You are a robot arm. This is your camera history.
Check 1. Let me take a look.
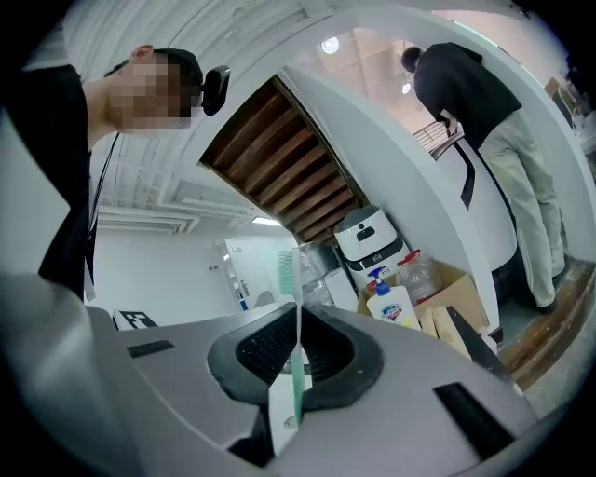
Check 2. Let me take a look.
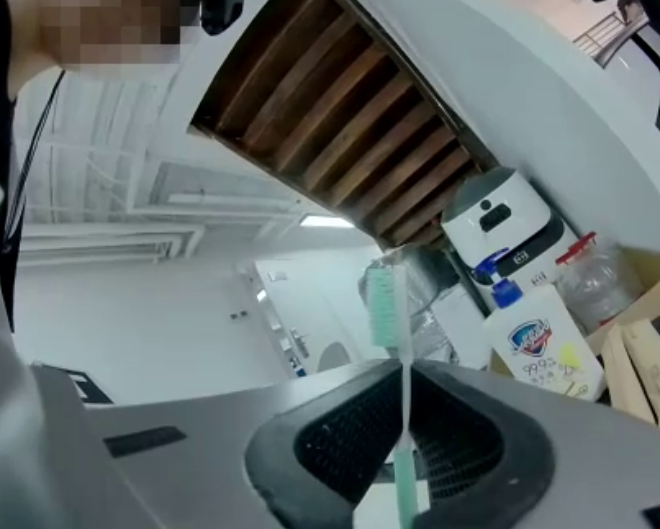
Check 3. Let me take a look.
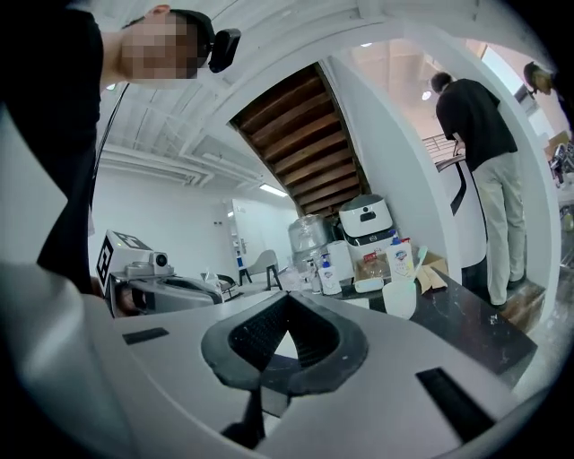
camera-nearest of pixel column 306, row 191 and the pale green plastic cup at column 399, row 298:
the pale green plastic cup at column 399, row 298
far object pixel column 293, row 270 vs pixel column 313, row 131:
pixel column 313, row 131
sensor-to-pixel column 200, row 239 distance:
2.05 metres
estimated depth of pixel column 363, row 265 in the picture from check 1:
1.13 metres
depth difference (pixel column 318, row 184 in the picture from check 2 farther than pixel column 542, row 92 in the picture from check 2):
1.62 metres
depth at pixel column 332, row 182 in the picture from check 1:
2.00 metres
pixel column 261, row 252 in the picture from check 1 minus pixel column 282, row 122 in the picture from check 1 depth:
1.98 metres
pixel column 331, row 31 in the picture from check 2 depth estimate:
1.19 metres
